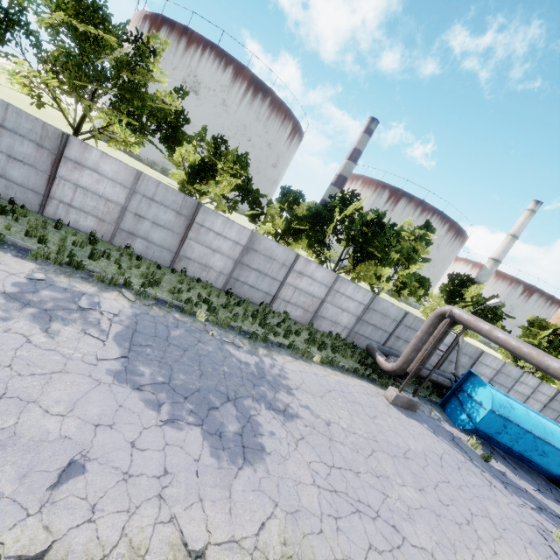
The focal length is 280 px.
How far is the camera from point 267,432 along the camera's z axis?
7.36 m

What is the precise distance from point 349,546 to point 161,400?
16.4ft

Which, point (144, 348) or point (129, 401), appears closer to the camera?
point (129, 401)

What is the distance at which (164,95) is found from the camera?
1566 cm

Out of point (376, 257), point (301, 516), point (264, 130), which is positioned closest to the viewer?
point (301, 516)

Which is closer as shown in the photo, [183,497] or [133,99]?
[183,497]

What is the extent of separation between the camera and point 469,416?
14258 mm

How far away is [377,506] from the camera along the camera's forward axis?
7.00 metres

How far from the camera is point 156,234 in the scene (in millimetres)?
13672

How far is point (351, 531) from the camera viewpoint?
19.6 ft

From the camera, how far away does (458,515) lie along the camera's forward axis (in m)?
8.27

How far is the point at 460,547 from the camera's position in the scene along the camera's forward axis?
23.5 ft

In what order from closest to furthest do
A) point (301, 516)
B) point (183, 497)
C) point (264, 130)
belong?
point (183, 497) → point (301, 516) → point (264, 130)

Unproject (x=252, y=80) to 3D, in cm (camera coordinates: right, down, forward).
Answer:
(-650, -4713, 6600)

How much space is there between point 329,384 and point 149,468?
807cm

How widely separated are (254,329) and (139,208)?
779 centimetres

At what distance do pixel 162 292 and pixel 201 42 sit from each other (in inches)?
2913

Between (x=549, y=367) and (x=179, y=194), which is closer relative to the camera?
(x=549, y=367)

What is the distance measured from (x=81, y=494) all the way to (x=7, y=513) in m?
0.83

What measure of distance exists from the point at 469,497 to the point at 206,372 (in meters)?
9.79

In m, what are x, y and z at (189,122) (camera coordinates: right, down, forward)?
(-4.70, -8.20, 14.53)

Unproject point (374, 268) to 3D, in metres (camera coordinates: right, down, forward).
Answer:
(6.68, -0.83, 19.69)

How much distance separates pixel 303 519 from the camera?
567 cm
